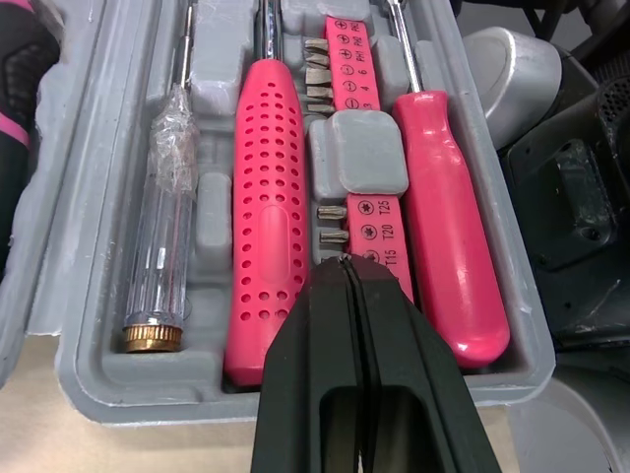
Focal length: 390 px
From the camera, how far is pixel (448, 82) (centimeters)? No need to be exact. Approximately 13 cm.
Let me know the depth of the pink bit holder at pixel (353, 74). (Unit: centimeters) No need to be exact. Approximately 12 cm.
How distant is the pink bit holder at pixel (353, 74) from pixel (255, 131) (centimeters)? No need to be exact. Approximately 4 cm.
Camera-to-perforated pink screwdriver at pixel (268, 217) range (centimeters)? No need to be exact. Approximately 10 cm.
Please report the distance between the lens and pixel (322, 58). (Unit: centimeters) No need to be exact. Approximately 13 cm.
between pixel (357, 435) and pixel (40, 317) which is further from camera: Pixel (40, 317).
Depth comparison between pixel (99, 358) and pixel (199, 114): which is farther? Pixel (199, 114).
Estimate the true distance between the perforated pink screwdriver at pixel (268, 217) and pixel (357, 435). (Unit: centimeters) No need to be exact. Approximately 6 cm.
